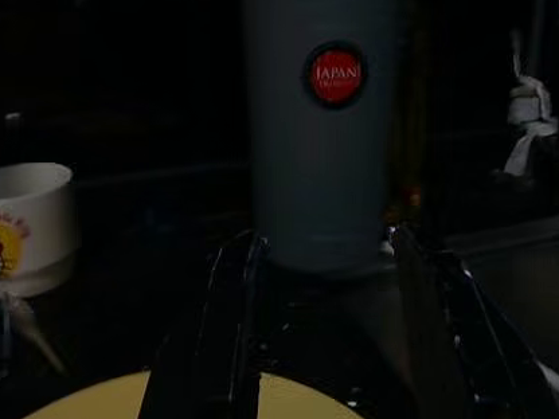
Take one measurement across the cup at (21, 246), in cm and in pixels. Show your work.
Actual span: about 9.8 cm
Endpoints: (8, 167), (30, 296)
Span in pixels = sqrt((30 - 8)^2 + (296 - 167)^2) = 131 px
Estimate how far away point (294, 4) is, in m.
0.373
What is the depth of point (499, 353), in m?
0.072
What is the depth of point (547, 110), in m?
0.547
